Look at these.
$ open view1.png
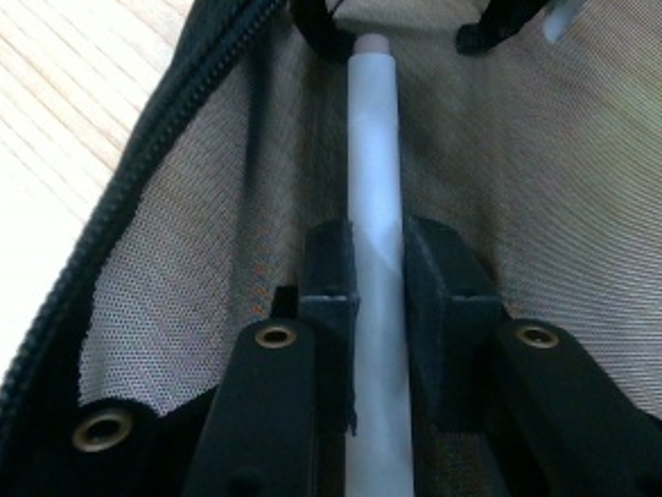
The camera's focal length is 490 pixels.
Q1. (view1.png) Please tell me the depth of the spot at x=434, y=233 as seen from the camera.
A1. 91 mm

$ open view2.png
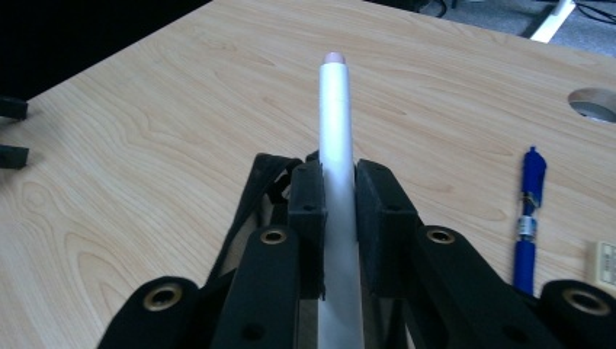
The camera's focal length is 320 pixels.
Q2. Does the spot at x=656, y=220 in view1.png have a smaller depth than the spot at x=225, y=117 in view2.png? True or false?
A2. true

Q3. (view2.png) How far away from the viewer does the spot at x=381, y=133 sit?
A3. 299 mm

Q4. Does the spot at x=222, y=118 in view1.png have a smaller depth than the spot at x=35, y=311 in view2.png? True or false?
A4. true

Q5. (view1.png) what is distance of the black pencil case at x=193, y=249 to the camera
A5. 126 mm

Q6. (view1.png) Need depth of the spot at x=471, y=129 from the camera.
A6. 136 mm

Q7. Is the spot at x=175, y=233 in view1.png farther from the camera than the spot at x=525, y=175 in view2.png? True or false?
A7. false

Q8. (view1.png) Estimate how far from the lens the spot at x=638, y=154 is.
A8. 135 mm

